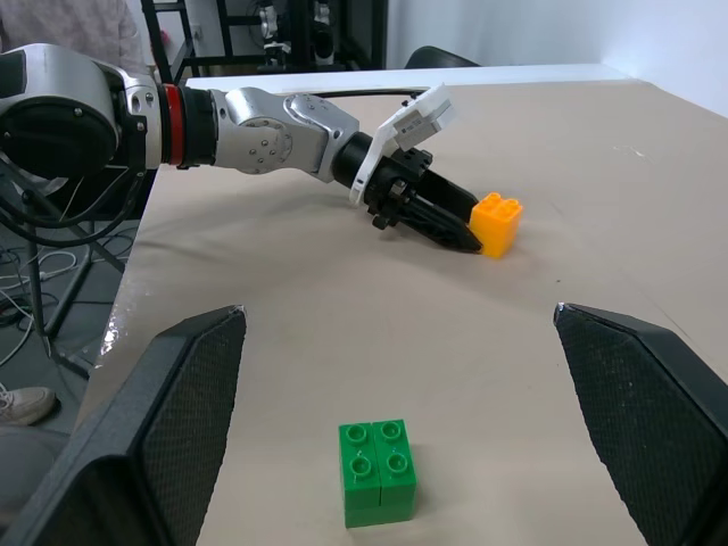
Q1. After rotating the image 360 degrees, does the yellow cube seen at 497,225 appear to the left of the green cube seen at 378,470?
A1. no

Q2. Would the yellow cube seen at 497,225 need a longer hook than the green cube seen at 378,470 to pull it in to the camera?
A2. yes

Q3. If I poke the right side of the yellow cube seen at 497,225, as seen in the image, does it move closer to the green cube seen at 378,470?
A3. yes

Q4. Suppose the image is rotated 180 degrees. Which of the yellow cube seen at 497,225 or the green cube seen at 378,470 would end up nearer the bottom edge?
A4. the yellow cube

